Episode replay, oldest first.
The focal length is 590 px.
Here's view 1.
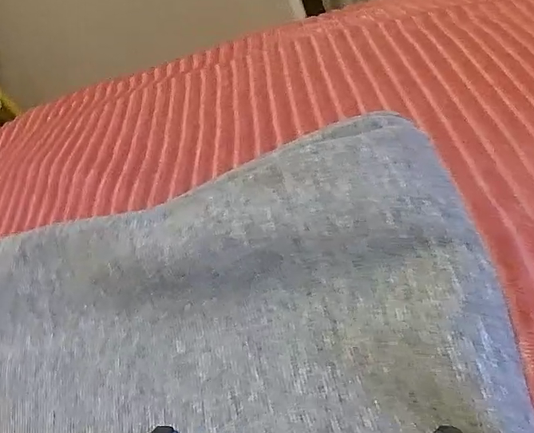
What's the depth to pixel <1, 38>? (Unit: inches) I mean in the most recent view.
73.3 inches
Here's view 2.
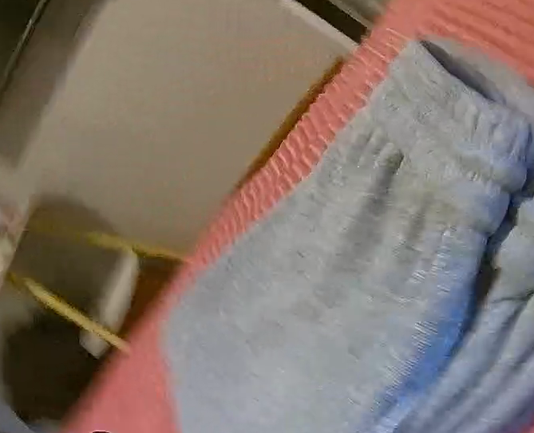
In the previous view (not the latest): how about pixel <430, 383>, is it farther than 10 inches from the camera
no
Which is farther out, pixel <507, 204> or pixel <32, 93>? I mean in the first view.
pixel <32, 93>
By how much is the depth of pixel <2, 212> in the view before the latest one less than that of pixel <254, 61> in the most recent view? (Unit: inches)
59.1 inches
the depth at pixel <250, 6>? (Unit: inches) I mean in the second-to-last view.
71.7 inches
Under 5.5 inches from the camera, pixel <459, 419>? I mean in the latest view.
no
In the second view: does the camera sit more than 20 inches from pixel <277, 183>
yes
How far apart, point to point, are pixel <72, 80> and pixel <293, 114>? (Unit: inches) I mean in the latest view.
29.9 inches
